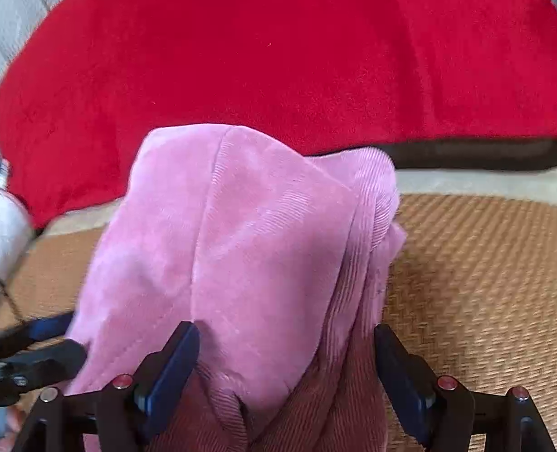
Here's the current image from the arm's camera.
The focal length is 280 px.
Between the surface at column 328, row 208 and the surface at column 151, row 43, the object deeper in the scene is the surface at column 151, row 43.
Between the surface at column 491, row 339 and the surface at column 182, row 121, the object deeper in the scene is the surface at column 182, row 121.
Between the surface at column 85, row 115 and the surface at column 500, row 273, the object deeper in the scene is the surface at column 85, row 115.
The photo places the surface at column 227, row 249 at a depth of 12cm.
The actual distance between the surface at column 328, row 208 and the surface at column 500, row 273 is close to 11cm.
